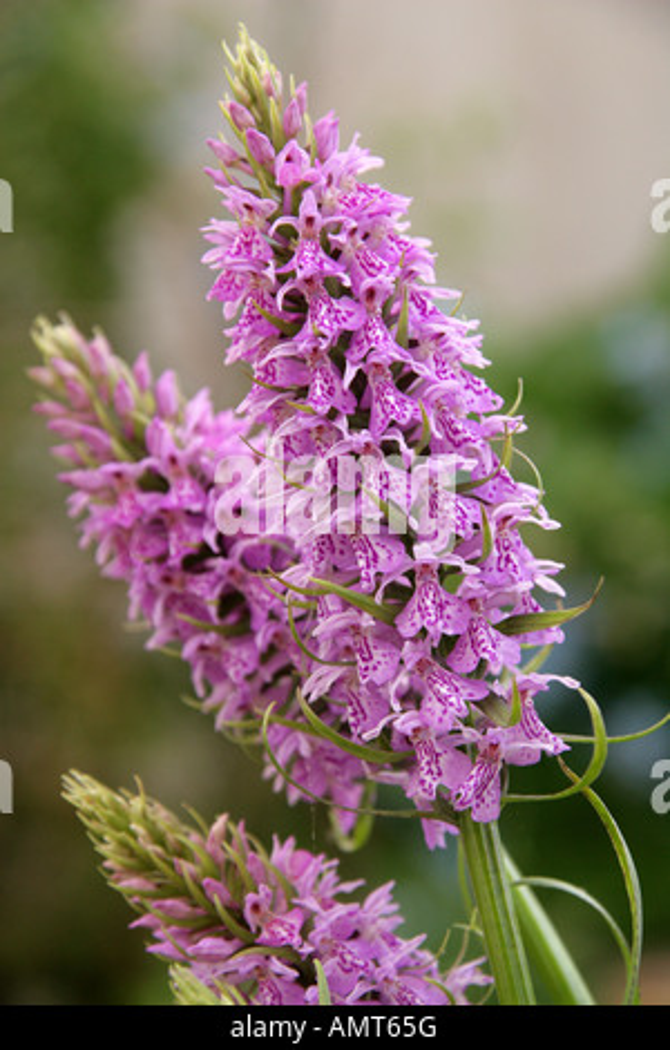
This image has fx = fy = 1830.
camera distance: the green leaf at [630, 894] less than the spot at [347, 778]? Yes
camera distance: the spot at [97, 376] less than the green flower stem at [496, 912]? No
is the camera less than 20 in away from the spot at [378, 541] Yes
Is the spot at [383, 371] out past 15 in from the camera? No
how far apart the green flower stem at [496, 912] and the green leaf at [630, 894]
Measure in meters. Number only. 0.022
